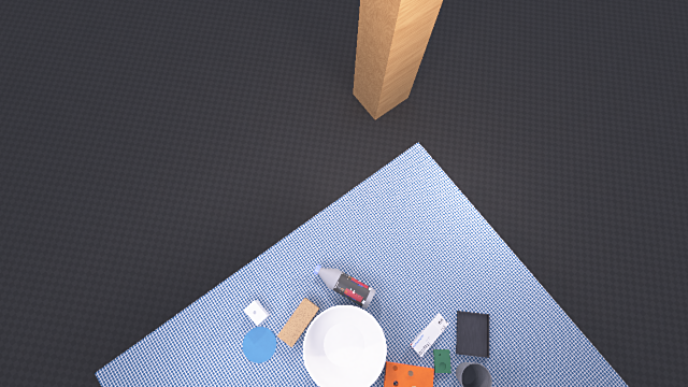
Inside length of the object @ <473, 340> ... 5 in
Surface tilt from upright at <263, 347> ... 90 deg
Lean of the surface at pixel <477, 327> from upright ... 90 deg
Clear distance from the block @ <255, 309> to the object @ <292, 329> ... 2 in
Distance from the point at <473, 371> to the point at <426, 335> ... 7 in
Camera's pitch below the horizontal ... 74 deg
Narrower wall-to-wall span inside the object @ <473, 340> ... 4 in
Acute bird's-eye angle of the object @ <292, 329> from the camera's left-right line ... 55 deg
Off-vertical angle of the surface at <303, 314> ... 90 deg
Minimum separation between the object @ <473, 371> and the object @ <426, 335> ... 4 in
